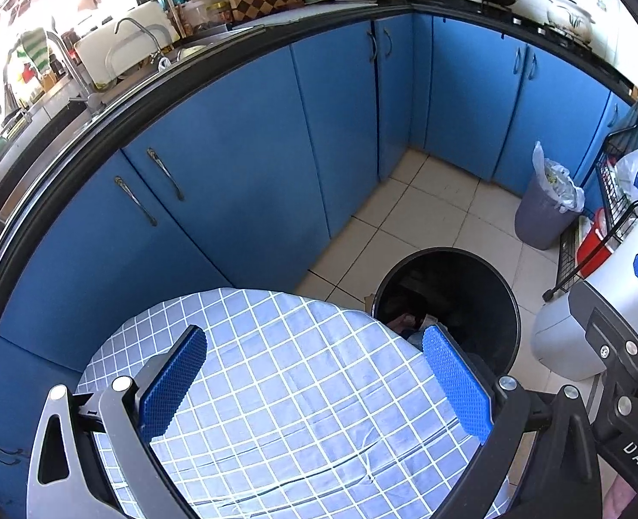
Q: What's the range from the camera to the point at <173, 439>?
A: 20.4cm
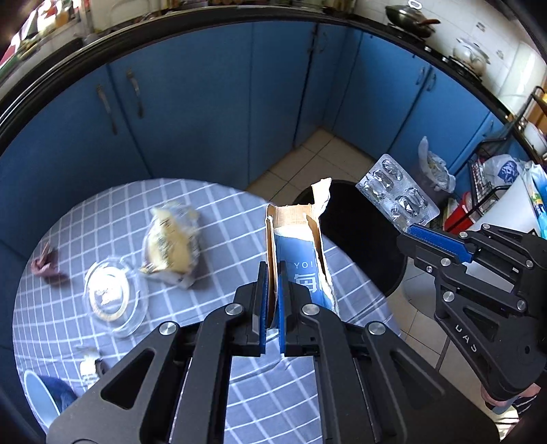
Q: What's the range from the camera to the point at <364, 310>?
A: 18.7cm
